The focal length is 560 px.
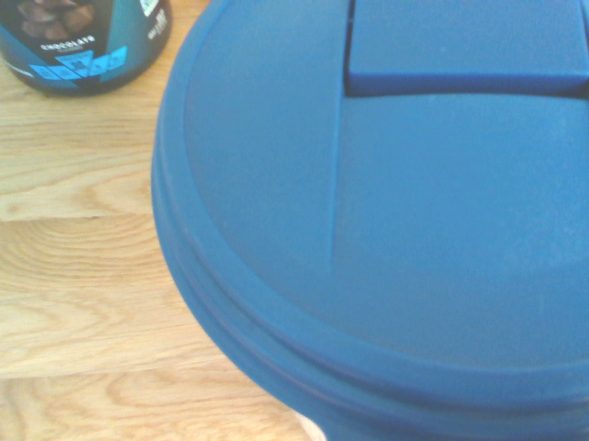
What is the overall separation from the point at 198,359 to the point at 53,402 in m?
0.080

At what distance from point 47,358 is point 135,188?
11.7 centimetres

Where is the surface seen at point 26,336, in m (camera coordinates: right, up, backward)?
(-0.155, -0.070, -0.324)

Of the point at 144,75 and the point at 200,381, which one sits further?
the point at 144,75

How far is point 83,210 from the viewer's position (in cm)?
36.4

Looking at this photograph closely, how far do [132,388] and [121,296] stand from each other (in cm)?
5.5

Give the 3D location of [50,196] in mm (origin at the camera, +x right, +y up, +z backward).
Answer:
(-161, 13, -370)

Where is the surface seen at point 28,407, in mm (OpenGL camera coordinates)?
(-145, -104, -305)

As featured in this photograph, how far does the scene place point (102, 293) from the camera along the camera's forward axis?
13.22 inches

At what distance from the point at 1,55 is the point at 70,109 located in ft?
0.183

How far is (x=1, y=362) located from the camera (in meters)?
0.317

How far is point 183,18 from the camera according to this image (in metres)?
0.441

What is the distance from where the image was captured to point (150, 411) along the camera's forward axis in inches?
11.90

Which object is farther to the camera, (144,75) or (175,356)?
(144,75)

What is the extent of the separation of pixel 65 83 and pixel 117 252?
0.440 feet

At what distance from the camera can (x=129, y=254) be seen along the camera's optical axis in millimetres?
348

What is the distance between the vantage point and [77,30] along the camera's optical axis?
0.363 meters

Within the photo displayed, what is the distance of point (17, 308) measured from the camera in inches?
13.09

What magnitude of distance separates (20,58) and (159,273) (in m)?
0.176

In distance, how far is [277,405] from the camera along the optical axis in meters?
0.302
